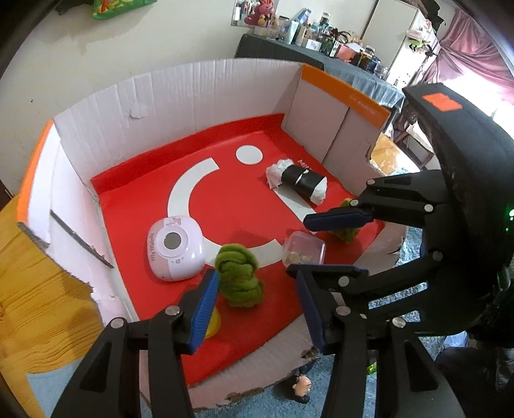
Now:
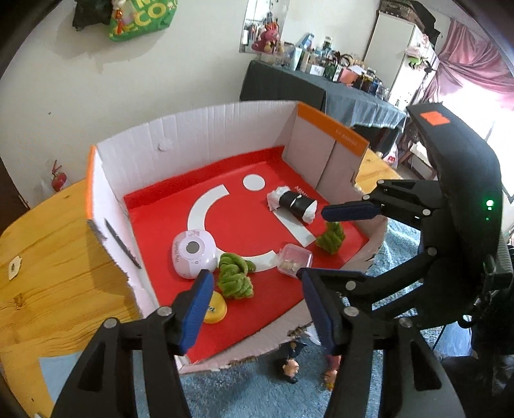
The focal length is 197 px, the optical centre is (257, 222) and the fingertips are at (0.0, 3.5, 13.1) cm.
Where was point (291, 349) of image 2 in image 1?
[303, 366]
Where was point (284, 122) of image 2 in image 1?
[286, 85]
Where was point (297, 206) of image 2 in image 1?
[304, 183]
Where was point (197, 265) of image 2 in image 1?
[178, 265]
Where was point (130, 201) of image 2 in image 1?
[99, 183]
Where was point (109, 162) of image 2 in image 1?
[68, 137]
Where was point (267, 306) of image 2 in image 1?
[273, 312]
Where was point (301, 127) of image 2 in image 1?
[305, 92]
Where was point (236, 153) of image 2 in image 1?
[228, 120]
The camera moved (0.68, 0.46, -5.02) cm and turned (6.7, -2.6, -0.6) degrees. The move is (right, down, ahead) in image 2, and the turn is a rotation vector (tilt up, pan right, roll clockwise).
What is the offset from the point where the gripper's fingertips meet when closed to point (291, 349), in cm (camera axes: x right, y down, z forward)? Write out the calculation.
Same point in image 1: (303, 366)
Lens distortion: too large to triangulate
Depth by eye ≈ 15.5 cm
Right of the camera ≈ 3.2 cm
Down from the camera ≈ 11.8 cm
From the fingertips = (right, down, depth) - fingertips = (3.2, 11.8, 15.5) - (0.0, 3.5, 13.1) = (3.2, 8.3, 2.4) cm
Between the fingers? no
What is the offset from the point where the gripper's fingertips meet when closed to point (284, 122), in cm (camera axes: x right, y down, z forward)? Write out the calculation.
Same point in image 1: (286, 85)
Lens distortion: too large to triangulate
Depth by eye ≈ 27.9 cm
Right of the camera ≈ 4.3 cm
Down from the camera ≈ -15.7 cm
From the fingertips = (right, down, depth) - fingertips = (4.3, -15.7, 27.9) - (0.0, 3.5, 13.1) = (4.3, -19.2, 14.8) cm
Between the fingers? no
